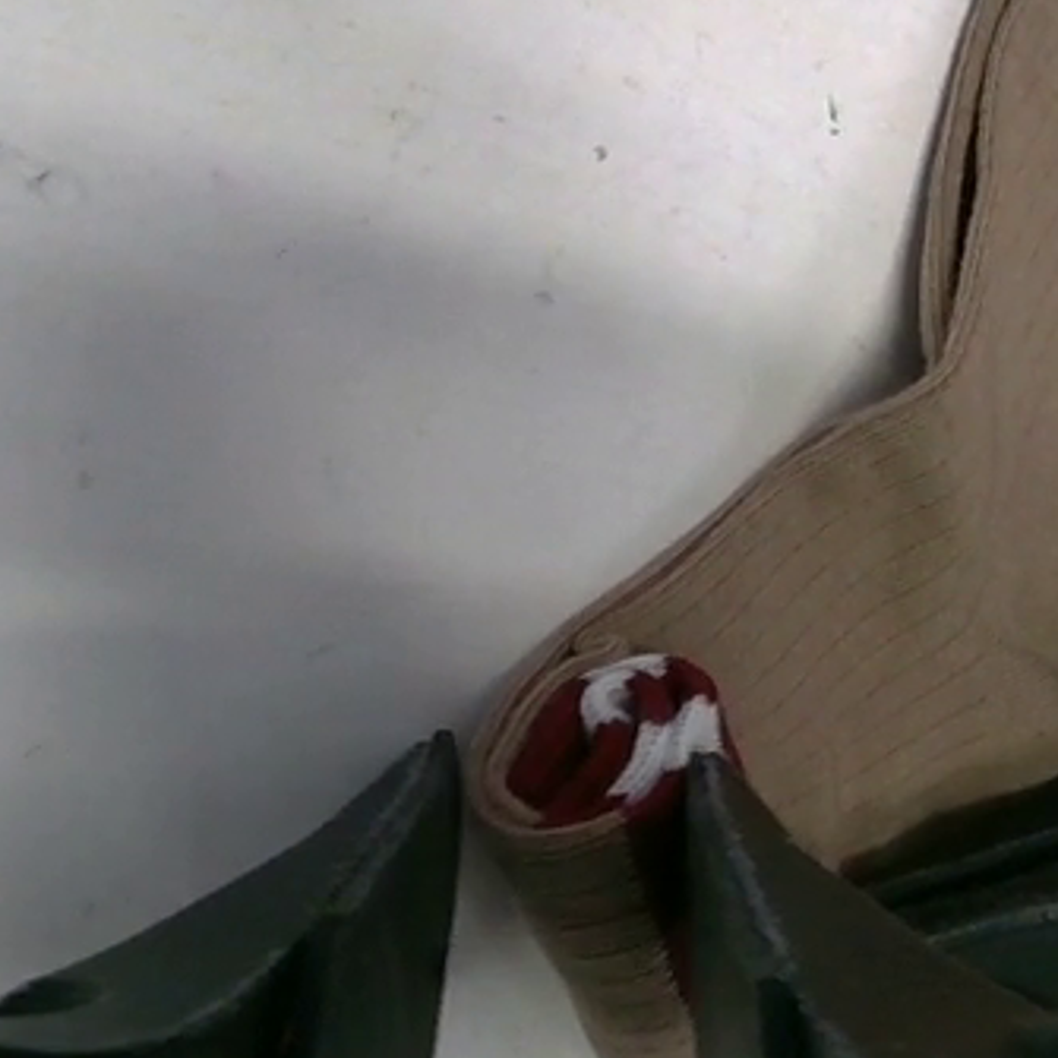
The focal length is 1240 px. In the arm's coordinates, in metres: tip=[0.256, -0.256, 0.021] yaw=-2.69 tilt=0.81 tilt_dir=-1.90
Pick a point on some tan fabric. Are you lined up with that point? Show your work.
Tan fabric: pixel (914, 611)
Spot straight below the gripper: (568, 773)
Error right in the image ~ 0.063 m
Error up in the image ~ 0.008 m
Image right, in the arm's axes = (cos(yaw), sin(yaw)) = (cos(-2.69), sin(-2.69)) = (-0.900, -0.436)
Image up, in the arm's axes = (-sin(yaw), cos(yaw)) = (0.436, -0.900)
Move = error right * image right + error up * image up = 0.063 * (-0.900, -0.436) + 0.008 * (0.436, -0.900) = (-0.053, -0.035) m
Target = tip + move = (0.256, -0.256) + (-0.053, -0.035) = (0.203, -0.291) m
Length of the move = sqrt((-0.053)**2 + (-0.035)**2) = 0.064 m
Lined up (within 0.02 m)? 0.064 >= 0.02, so no
